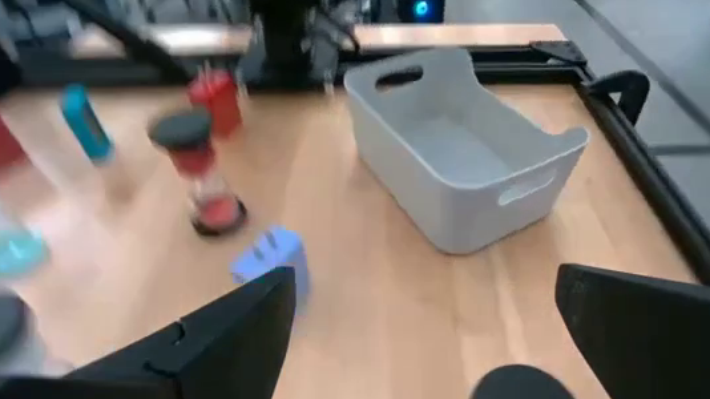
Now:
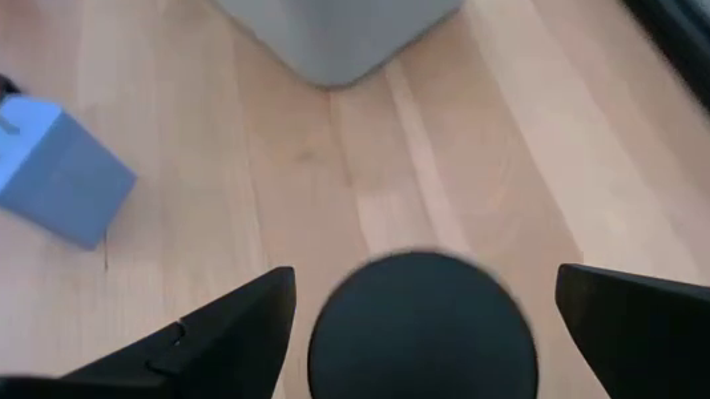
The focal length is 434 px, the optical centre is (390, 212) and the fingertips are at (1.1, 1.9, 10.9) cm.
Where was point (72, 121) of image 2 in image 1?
[302, 248]
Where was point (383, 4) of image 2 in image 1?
[500, 211]
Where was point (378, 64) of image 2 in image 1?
[486, 245]
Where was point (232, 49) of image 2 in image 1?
[384, 213]
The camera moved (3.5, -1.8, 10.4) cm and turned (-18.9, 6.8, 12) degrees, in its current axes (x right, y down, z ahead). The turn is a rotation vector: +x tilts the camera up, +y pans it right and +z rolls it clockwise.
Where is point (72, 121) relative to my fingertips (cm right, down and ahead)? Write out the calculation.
In image 1: (302, 248)
Lens distortion: small
Corrected for the turn = (302, 248) rotated by (18.9, -6.8, -12) degrees = (239, 127)
Shift in x = 239 - 72 = 167 px
Pixels from centre = 239 - 390 = -151 px
Depth = (focal length × move right - pixels from centre × move ahead) / shift = (434 × 3.5 - (-151) × 10.4) / 167 = (1519 - (-1570.4)) / 167 = 3089.4 / 167 = 18.5 cm
Right of the camera = (x - centre x) × depth / focal length = (72 - 390) × 18.5 / 434 = -13.6 cm
Down from the camera = (y - centre y) × depth / focal length = (121 - 212) × 18.5 / 434 = -3.9 cm
Offset = (right, down, depth) - fingertips = (-13.6, -3.9, 18.5) - (1.1, 1.9, 10.9) = (-14.7, -5.8, 7.6) cm
Between the fingers? no
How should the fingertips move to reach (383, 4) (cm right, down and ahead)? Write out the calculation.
In image 1: (500, 211)
Lens distortion: small
Corrected for the turn = (500, 211) rotated by (18.9, -6.8, -12) degrees = (434, 46)
Shift in x = 434 - 383 = 51 px
Pixels from centre = 434 - 390 = 44 px
Depth = (focal length × move right - pixels from centre × move ahead) / shift = (434 × 3.5 - 44 × 10.4) / 51 = (1519 - 457.6) / 51 = 1061.4 / 51 = 20.8 cm
Right of the camera = (x - centre x) × depth / focal length = (383 - 390) × 20.8 / 434 = -0.3 cm
Down from the camera = (y - centre y) × depth / focal length = (4 - 212) × 20.8 / 434 = -10.0 cm
Offset = (right, down, depth) - fingertips = (-0.3, -10.0, 20.8) - (1.1, 1.9, 10.9) = (-1.4, -11.9, 9.9) cm
Between the fingers? no
